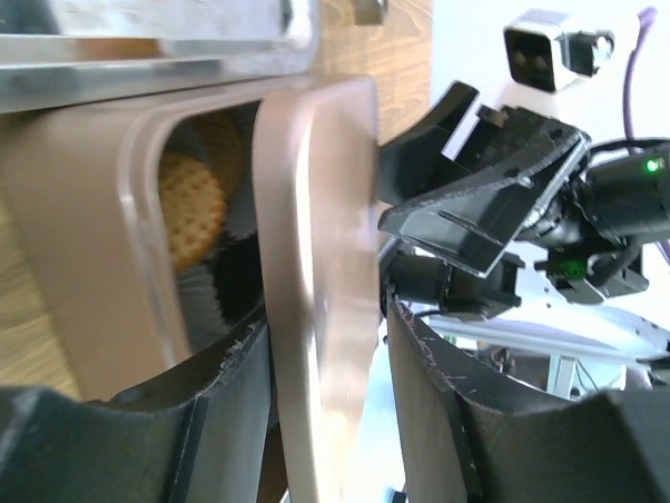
**How far is the point at (515, 11) from where the picture was taken?**
663 mm

**How far is the box at (77, 246) from where the picture was taken?**
139 mm

**How far is the point at (200, 92) from where the picture was taken?**
178 mm

**How far is the point at (550, 82) from where the picture was taken?**
286 mm

**How far is the point at (128, 366) from where the picture was taken?**
157 mm

**How far is the point at (301, 377) from where the picture was taken?**
136 mm

**Nearer to camera: the point at (154, 371), or the point at (529, 171)?**
the point at (154, 371)

**how far away is the point at (128, 366) from the box at (77, 246)**
48 mm

